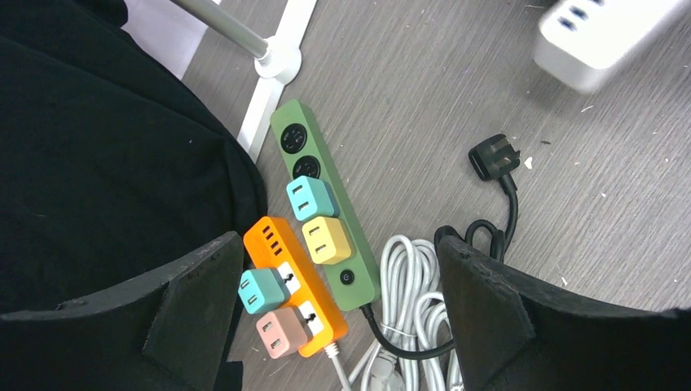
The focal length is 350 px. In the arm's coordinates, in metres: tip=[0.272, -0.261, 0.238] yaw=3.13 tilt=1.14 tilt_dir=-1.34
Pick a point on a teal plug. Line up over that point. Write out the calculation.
Teal plug: pixel (310, 195)
Going straight down, the gripper lands at: (447, 257)
Gap right in the image ≈ -0.106 m
Gap up in the image ≈ 0.056 m
Image right, in the arm's axes = (cos(yaw), sin(yaw)) = (cos(3.13), sin(3.13)) = (-1.000, 0.012)
Image up, in the arm's axes = (-sin(yaw), cos(yaw)) = (-0.012, -1.000)
Move = gap right × image right + gap up × image up = -0.106 × (-1.000, 0.012) + 0.056 × (-0.012, -1.000) = (0.105, -0.057) m
Goal = tip + move = (0.272, -0.261) + (0.105, -0.057) = (0.377, -0.318) m
Length of the move = √(0.105² + (-0.057)²) = 0.119 m
Lined up to begin with (within 0.02 m)? 0.119 ≥ 0.02, so no
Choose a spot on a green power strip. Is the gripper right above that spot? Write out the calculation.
Green power strip: pixel (354, 273)
Going straight down, the gripper lands at: (447, 257)
Gap right in the image ≈ -0.086 m
Gap up in the image ≈ -0.016 m
Image right, in the arm's axes = (cos(yaw), sin(yaw)) = (cos(3.13), sin(3.13)) = (-1.000, 0.012)
Image up, in the arm's axes = (-sin(yaw), cos(yaw)) = (-0.012, -1.000)
Move = gap right × image right + gap up × image up = -0.086 × (-1.000, 0.012) + (-0.016) × (-0.012, -1.000) = (0.086, 0.015) m
Goal = tip + move = (0.272, -0.261) + (0.086, 0.015) = (0.358, -0.246) m
Length of the move = √(0.086² + 0.015²) = 0.087 m
Lined up (within 0.02 m)? 0.087 ≥ 0.02, so no
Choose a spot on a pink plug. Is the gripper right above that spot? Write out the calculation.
Pink plug: pixel (279, 325)
Going straight down, the gripper lands at: (447, 257)
Gap right in the image ≈ -0.142 m
Gap up in the image ≈ -0.064 m
Image right, in the arm's axes = (cos(yaw), sin(yaw)) = (cos(3.13), sin(3.13)) = (-1.000, 0.012)
Image up, in the arm's axes = (-sin(yaw), cos(yaw)) = (-0.012, -1.000)
Move = gap right × image right + gap up × image up = -0.142 × (-1.000, 0.012) + (-0.064) × (-0.012, -1.000) = (0.143, 0.062) m
Goal = tip + move = (0.272, -0.261) + (0.143, 0.062) = (0.415, -0.199) m
Length of the move = √(0.143² + 0.062²) = 0.156 m
Lined up (within 0.02 m)? 0.156 ≥ 0.02, so no
